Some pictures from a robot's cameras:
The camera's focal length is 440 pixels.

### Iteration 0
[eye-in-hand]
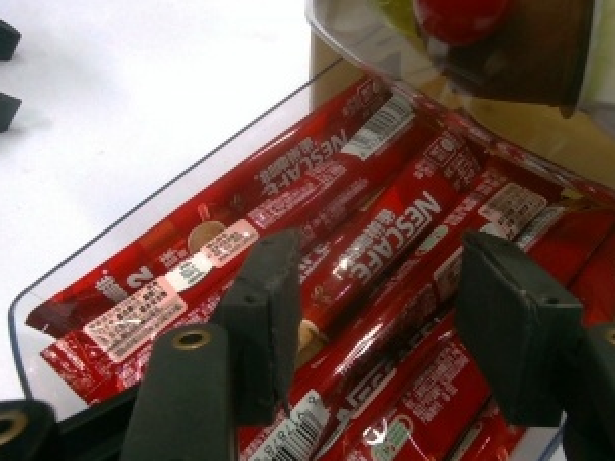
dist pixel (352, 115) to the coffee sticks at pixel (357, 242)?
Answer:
It's about 0.05 m.
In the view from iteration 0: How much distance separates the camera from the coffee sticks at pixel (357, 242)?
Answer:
Roughly 0.13 m from the viewpoint.
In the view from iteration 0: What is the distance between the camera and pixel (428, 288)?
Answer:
I'd estimate 0.12 m.

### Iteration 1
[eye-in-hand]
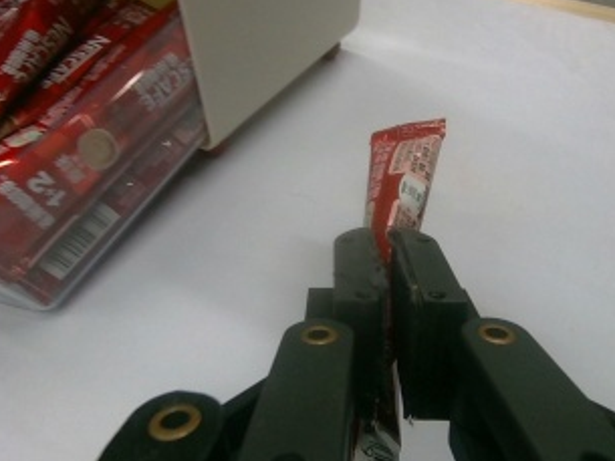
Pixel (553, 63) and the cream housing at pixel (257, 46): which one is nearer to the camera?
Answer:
The cream housing at pixel (257, 46), by the look of it.
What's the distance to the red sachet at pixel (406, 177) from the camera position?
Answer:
The depth is 0.12 m.
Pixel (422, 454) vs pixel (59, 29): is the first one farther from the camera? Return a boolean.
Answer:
false
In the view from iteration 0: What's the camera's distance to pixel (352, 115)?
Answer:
It's roughly 0.16 m from the lens.

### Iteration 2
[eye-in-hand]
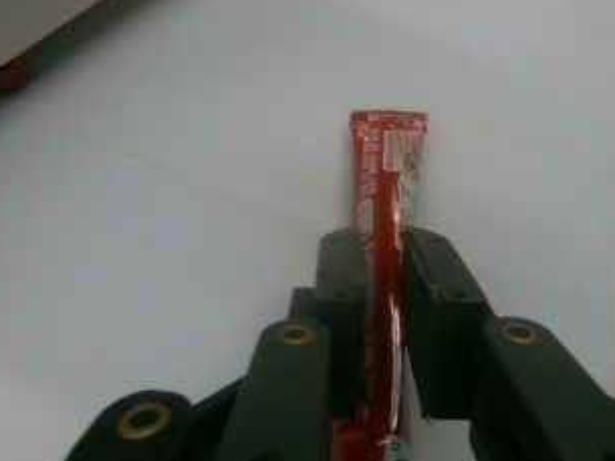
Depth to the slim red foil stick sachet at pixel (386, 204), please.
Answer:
Close to 0.11 m.
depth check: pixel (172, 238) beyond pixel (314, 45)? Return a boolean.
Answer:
false
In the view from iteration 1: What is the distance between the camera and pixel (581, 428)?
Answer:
0.05 m from the camera.
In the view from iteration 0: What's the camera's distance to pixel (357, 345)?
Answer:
Looks like 0.12 m.
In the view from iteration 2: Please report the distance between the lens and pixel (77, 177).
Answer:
Looks like 0.14 m.
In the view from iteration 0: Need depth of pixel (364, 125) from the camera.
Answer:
Estimated at 0.16 m.
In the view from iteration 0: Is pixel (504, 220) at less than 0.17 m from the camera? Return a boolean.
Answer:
true
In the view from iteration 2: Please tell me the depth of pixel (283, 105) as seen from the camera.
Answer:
Roughly 0.16 m from the viewpoint.
